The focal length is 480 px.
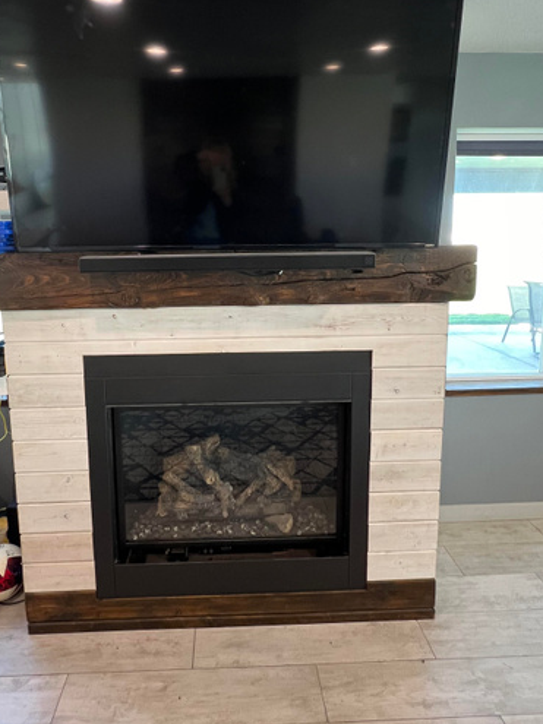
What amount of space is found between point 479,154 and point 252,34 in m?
1.55

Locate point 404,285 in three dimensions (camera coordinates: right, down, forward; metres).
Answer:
(0.46, -0.28, 1.70)

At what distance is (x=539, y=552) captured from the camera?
2.48 m

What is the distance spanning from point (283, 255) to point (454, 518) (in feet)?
6.08

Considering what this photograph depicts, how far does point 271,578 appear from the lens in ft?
6.48

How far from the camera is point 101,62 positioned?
1.31 metres

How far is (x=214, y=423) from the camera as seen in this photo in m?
1.99

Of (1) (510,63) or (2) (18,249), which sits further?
(1) (510,63)

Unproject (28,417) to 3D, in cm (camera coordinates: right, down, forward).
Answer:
(-87, 18, 169)

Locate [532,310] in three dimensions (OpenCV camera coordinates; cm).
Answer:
(144, -32, 278)

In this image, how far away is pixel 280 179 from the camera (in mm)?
1491

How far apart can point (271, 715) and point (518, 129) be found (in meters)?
2.57

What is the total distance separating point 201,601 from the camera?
1959 millimetres

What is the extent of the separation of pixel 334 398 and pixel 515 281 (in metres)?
1.55

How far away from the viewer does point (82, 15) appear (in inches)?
49.3

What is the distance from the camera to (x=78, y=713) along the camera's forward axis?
5.32 feet

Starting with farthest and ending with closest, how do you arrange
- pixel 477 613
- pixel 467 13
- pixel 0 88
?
pixel 477 613 → pixel 467 13 → pixel 0 88

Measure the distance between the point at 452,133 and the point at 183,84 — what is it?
57.0 inches

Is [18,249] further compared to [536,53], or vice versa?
[536,53]

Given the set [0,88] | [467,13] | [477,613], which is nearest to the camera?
[0,88]

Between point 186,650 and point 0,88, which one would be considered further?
point 186,650

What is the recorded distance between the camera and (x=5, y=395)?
2.01 m

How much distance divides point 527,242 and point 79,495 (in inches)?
98.9
